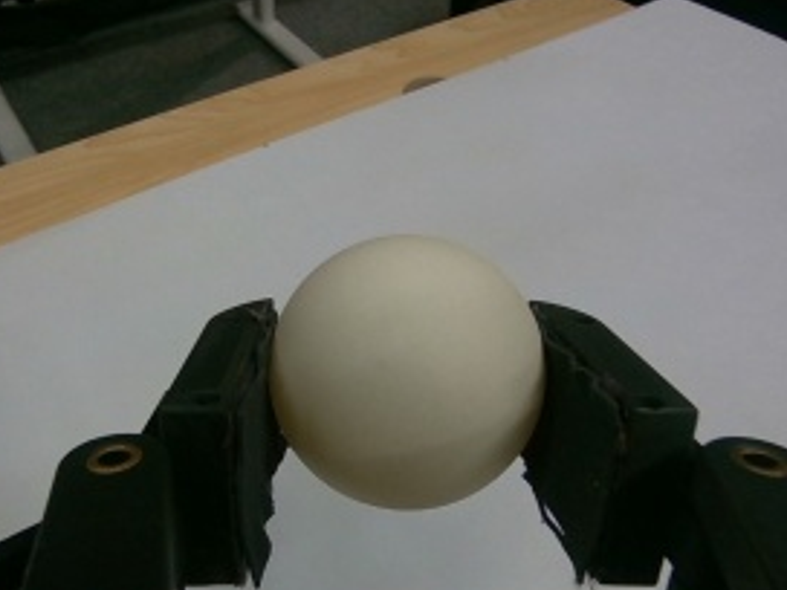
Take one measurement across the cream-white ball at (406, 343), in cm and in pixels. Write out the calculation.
Physical span ≈ 3.6 cm
Edges: (406, 238), (406, 507)
Span in pixels = 507 − 238 = 269 px
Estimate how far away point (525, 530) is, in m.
0.228
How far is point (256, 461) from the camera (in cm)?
8.3
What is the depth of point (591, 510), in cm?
7.4
